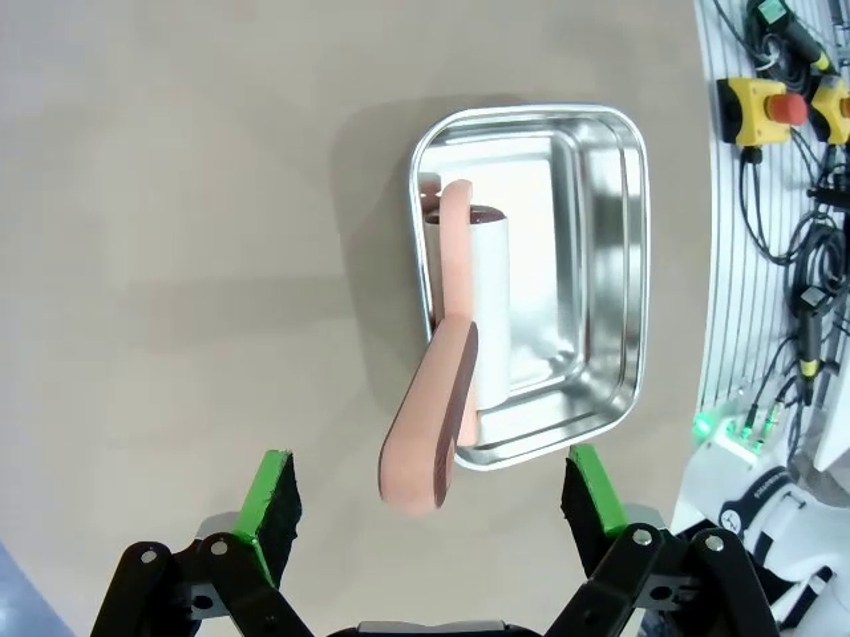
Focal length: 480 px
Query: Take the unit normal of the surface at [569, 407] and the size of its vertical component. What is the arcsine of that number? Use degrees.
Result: 7°
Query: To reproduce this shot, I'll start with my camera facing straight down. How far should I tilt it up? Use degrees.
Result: 24°
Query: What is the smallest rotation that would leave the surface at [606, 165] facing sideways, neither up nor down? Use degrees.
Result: 3°
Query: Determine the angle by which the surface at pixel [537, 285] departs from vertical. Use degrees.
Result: 89°
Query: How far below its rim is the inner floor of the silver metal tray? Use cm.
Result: 5.6 cm
